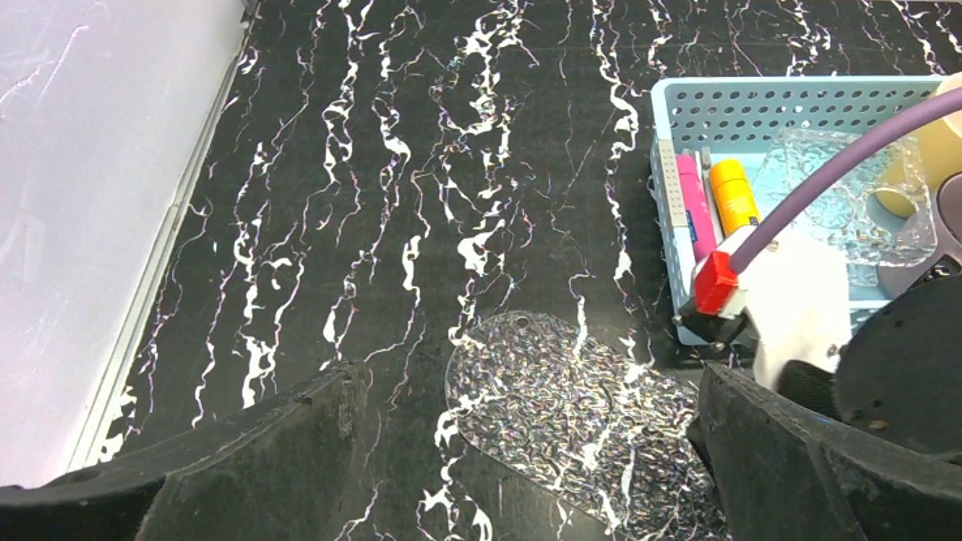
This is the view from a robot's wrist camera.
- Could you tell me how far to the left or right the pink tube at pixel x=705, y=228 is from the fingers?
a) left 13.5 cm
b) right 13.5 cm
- b) right 13.5 cm
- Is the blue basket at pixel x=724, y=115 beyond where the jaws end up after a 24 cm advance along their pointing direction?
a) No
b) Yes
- b) Yes
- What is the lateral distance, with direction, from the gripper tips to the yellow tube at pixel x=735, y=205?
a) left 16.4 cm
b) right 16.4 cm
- b) right 16.4 cm
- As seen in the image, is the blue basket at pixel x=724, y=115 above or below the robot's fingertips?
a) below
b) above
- b) above
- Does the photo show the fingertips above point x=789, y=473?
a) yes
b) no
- a) yes
